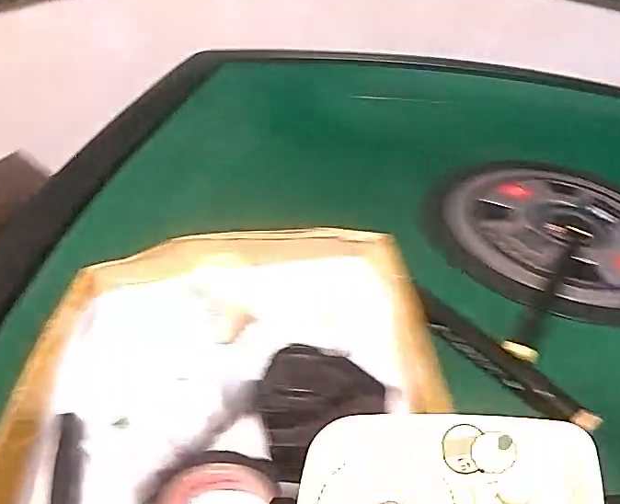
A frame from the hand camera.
Depth-wise, the point at (287, 19) exceeds the point at (505, 111) by 0.743 meters.
Checking the point at (162, 277) against the point at (110, 79), the one with less depth is the point at (162, 277).
Between the point at (46, 323) and the yellow tray seen at (16, 415), the greater distance from the camera belongs to the point at (46, 323).
Of the point at (134, 213) and the point at (383, 257), the one farther from the camera is the point at (134, 213).
The distance of the yellow tray seen at (16, 415) from the point at (110, 79) is about 1.434 meters.
The point at (287, 19) and the point at (46, 323) sit about 1.206 meters from each other.
